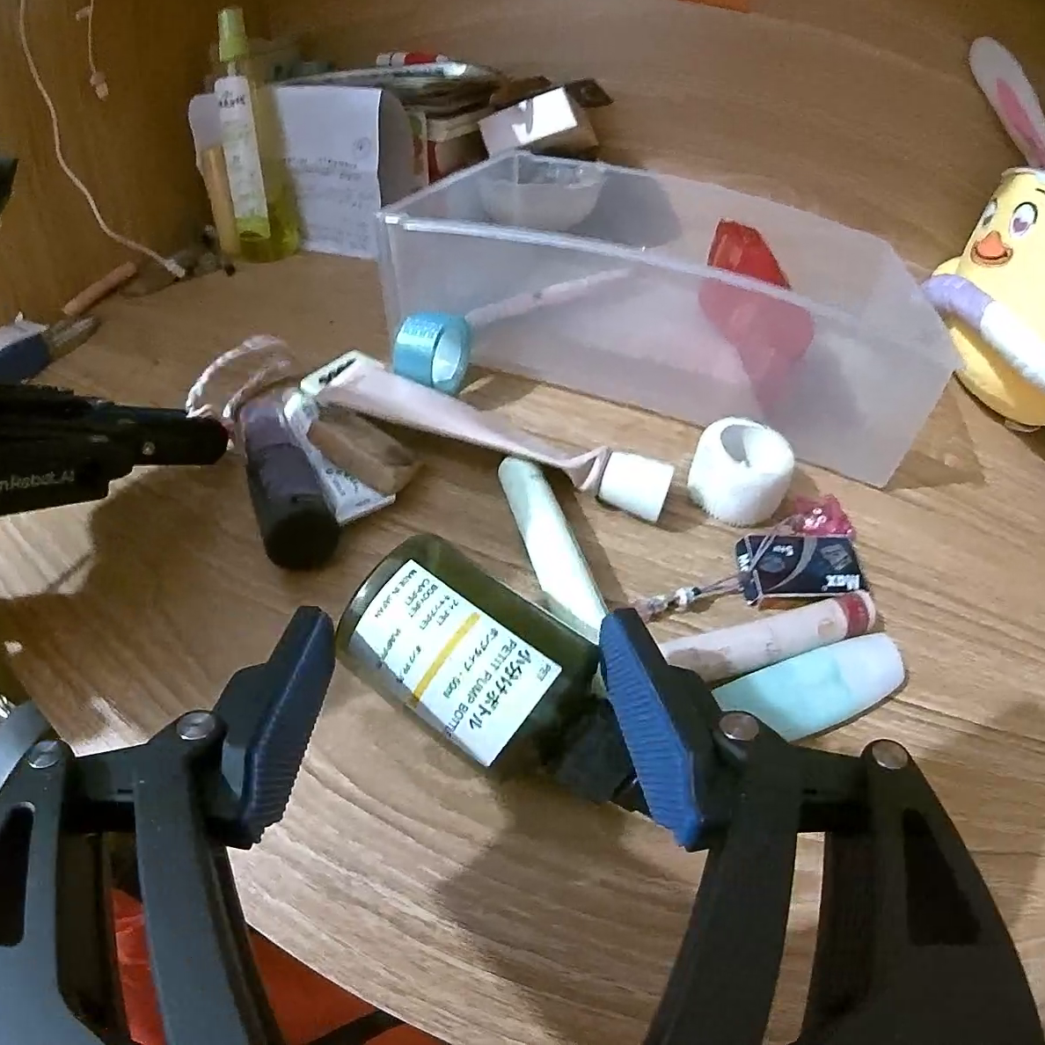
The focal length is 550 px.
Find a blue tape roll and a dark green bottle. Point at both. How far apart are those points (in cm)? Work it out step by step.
Blue tape roll: pixel (434, 347), depth ≈ 22.2 cm
Dark green bottle: pixel (465, 650), depth ≈ 10.9 cm
Difference across the image ≈ 9.3 cm
Depth difference = 22.2 - 10.9 = 11.3 cm
Total distance = sqrt(difference across the image^2 + depth difference^2) = sqrt(9.3^2 + 11.3^2) = 14.6 cm
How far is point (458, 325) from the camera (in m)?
0.234
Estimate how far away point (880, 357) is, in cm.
15.7
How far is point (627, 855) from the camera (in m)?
0.112
